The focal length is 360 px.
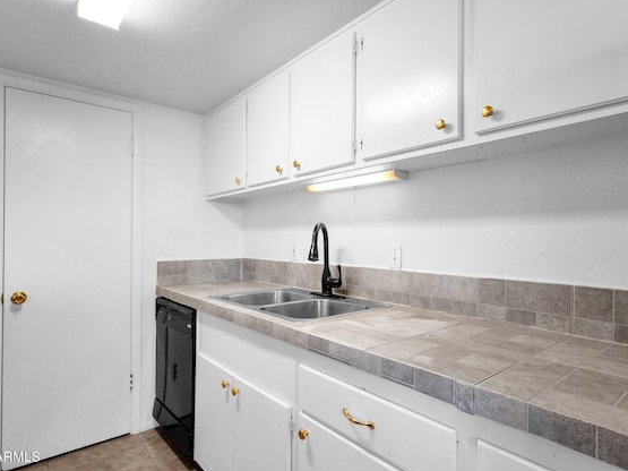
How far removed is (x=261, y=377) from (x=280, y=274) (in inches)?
41.6

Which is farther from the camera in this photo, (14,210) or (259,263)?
(259,263)

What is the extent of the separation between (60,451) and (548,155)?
2.90 m

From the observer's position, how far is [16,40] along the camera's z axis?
1.72 m

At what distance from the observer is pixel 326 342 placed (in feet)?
3.59

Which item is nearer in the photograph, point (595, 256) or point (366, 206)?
point (595, 256)

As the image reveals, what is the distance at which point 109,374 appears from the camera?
2.29 m

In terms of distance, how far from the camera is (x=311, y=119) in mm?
1699

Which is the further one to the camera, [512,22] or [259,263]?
[259,263]

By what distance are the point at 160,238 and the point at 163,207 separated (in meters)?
0.21

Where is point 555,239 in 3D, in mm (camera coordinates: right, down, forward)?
(822, 13, 1211)

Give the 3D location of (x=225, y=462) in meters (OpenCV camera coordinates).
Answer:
(-0.40, 1.04, 1.64)

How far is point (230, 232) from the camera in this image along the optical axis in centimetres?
280

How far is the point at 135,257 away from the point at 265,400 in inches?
58.7

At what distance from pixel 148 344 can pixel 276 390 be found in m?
1.47

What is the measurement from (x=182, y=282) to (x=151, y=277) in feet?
0.69

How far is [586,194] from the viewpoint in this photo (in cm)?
115

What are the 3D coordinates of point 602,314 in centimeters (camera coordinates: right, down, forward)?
(89, 24, 110)

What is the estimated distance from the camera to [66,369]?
215 centimetres

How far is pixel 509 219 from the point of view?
4.36ft

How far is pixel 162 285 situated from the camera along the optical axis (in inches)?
96.6

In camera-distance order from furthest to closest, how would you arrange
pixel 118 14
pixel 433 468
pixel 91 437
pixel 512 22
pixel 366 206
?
pixel 91 437 > pixel 366 206 > pixel 118 14 > pixel 512 22 > pixel 433 468

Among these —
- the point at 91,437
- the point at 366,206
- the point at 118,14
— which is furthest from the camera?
the point at 91,437
